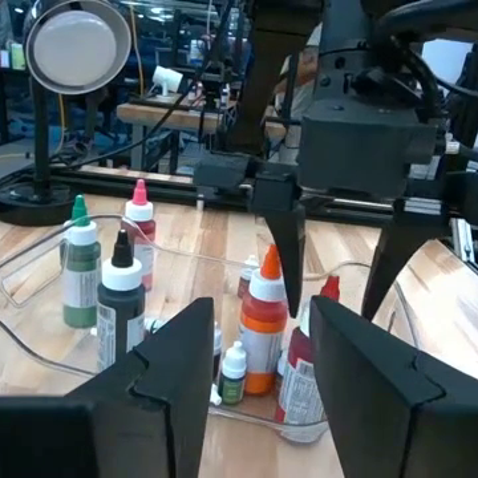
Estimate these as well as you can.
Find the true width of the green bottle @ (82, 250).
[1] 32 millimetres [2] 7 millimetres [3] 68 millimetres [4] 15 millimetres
1
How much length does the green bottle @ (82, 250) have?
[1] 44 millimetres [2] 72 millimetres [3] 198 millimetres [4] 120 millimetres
4
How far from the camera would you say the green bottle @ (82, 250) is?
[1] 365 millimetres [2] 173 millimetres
1
